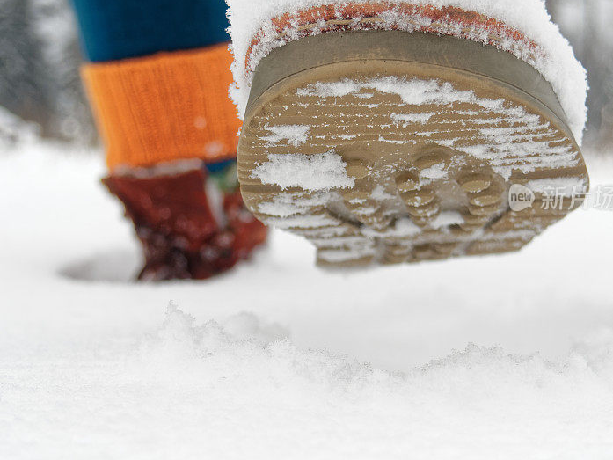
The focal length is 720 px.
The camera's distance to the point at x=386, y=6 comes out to 14.5 inches.
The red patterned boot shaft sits 24.2 inches from the camera.
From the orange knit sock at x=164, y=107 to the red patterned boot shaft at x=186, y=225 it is 4.1 inches.
